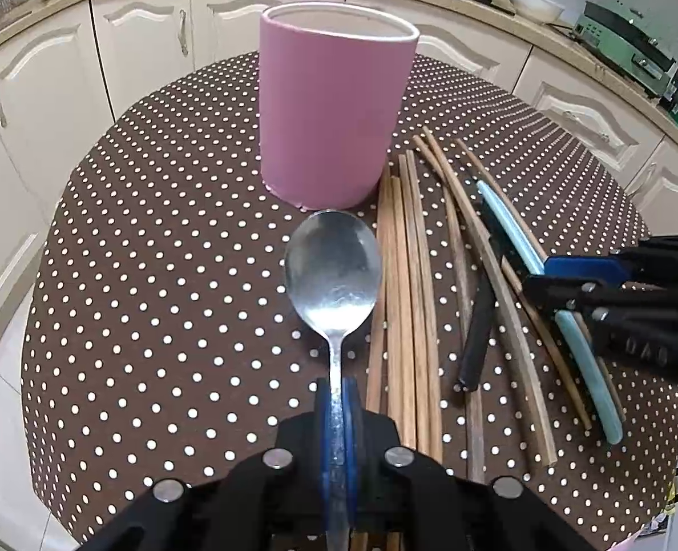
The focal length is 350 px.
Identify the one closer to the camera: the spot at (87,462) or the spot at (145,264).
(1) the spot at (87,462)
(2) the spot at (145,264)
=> 1
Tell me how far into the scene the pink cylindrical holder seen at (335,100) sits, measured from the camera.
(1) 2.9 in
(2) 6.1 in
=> 2
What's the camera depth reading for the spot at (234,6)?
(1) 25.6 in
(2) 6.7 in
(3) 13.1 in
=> 1
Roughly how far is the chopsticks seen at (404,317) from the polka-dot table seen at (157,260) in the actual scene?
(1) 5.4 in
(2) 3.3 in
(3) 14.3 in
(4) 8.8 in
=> 1
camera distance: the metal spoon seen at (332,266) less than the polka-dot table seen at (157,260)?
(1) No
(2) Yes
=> 2
